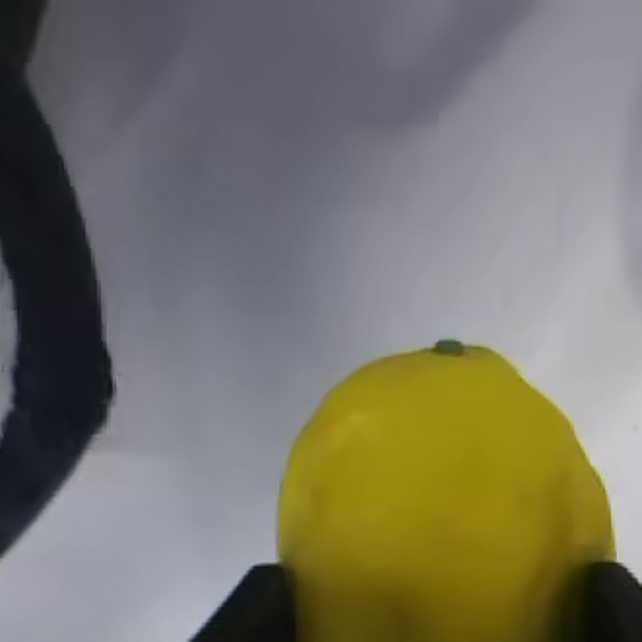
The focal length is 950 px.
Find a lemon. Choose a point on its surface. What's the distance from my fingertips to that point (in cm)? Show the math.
Where the fingertips would meet: pixel (434, 630), depth ≈ 12.1 cm
Lemon: pixel (445, 513), depth ≈ 11.0 cm
Forward = object depth - fingertip depth = 11.0 - 12.1 = -1.1 cm
Right of the fingertips ≈ 0.1 cm
Down from the fingertips ≈ -1.6 cm
Straight-line distance = √(forward² + right² + down²) = √((-1.1)² + 0.1² + (-1.6)²) = 1.9 cm
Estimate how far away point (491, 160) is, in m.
0.199
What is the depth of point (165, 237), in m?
0.230
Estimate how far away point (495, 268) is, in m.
0.205
